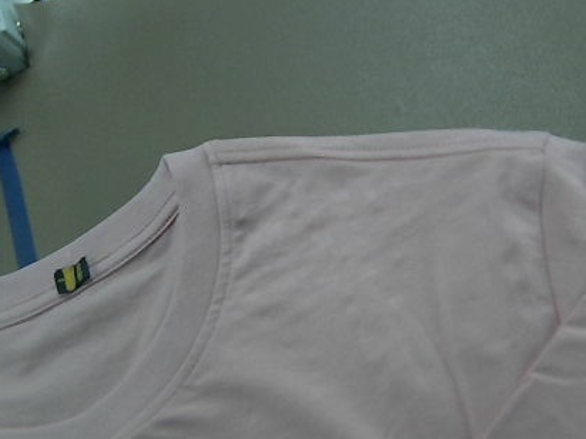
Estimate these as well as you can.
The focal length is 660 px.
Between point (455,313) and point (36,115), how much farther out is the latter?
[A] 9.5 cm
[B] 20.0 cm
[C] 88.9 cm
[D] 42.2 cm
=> [A]
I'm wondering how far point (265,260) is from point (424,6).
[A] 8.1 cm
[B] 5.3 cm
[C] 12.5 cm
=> [C]
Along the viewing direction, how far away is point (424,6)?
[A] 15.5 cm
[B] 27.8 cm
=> [B]
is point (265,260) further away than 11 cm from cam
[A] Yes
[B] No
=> [A]
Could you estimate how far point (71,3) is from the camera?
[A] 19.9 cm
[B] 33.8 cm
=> [B]
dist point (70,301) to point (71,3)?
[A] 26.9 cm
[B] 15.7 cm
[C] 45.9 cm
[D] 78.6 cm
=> [B]
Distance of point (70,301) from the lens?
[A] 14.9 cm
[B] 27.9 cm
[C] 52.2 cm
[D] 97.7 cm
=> [B]
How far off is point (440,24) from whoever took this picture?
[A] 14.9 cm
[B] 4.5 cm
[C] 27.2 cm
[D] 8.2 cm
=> [C]
